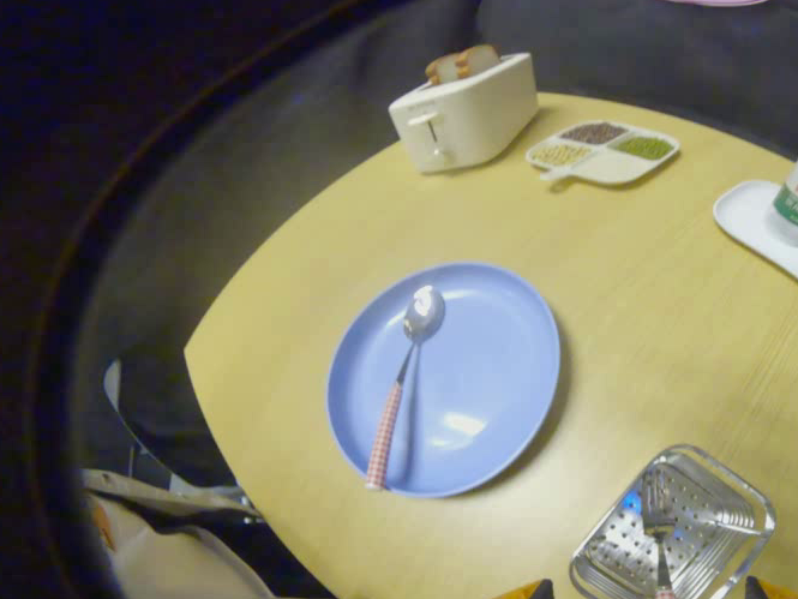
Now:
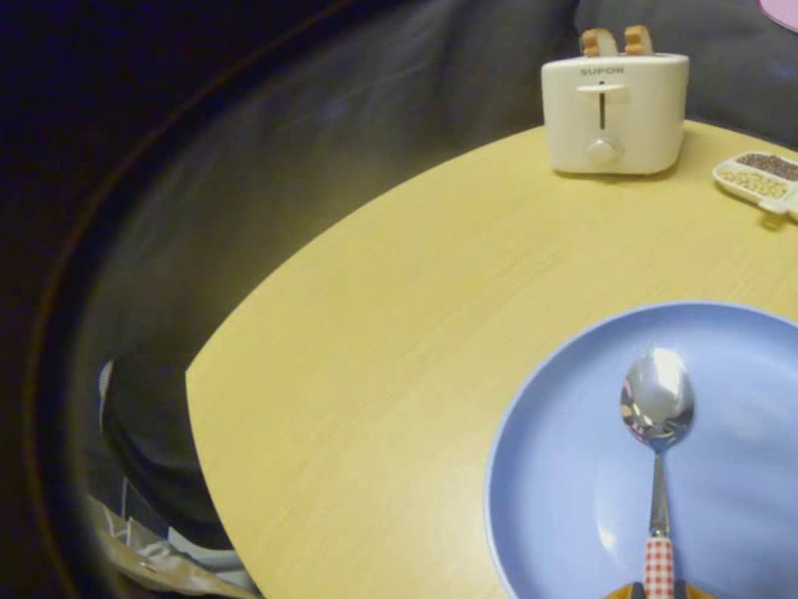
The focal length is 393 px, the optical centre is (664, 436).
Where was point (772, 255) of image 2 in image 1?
[550, 213]
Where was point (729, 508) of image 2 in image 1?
[446, 390]
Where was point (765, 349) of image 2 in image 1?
[488, 291]
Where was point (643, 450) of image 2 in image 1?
[410, 361]
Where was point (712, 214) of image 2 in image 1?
[516, 187]
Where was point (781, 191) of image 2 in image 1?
[580, 157]
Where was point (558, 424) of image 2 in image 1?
[374, 351]
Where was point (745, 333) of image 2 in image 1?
[476, 282]
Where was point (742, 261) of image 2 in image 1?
[514, 225]
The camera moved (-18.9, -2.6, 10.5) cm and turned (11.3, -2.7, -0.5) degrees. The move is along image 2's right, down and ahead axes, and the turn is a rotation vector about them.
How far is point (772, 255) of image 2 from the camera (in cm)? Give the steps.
Same point in image 1: (550, 213)
Lens distortion: too large to triangulate
Depth ~ 26.8 cm
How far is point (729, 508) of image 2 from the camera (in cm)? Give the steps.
Same point in image 1: (446, 390)
Lens distortion: too large to triangulate
Depth ~ 18.0 cm
